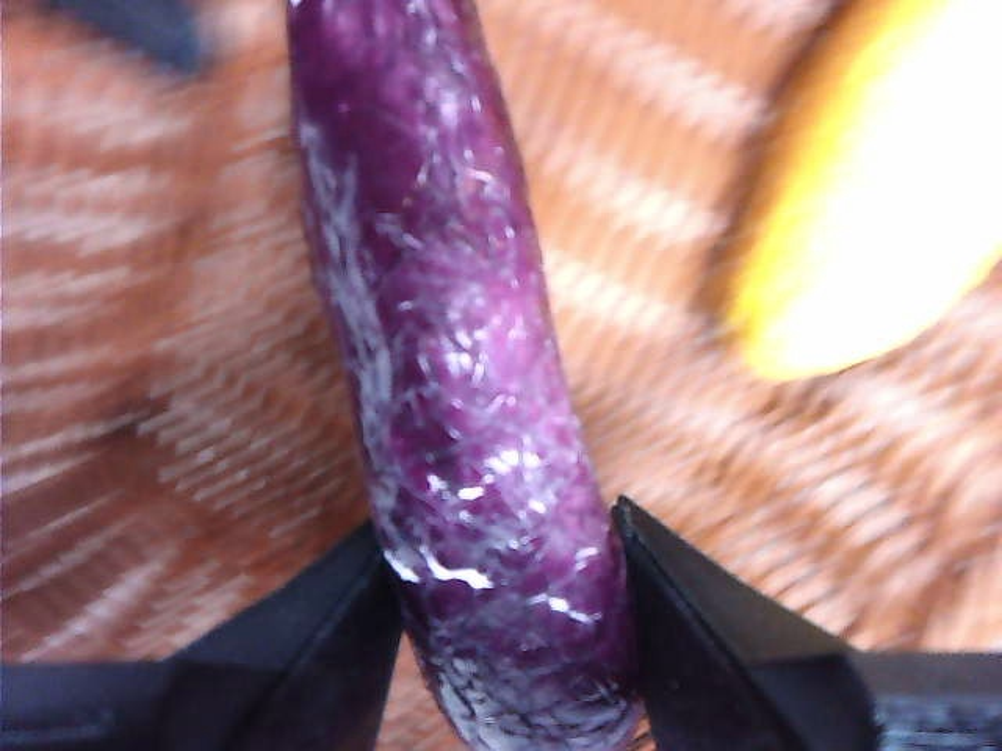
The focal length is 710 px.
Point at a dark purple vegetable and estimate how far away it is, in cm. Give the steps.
Location: (489, 512)
Edges: (355, 399), (555, 347)
Size in the image = √((555 − 355)² + (399 − 347)²) = 207 px
Actual size ≈ 2.9 cm
Distance = focal length × actual size / size in the image = 710 × 2.9 / 207 = 9.9 cm
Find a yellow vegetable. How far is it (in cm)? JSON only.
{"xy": [871, 222], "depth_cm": 13.6}
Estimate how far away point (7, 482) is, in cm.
15.2
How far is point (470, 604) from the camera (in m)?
0.098
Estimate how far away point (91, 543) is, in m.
0.161
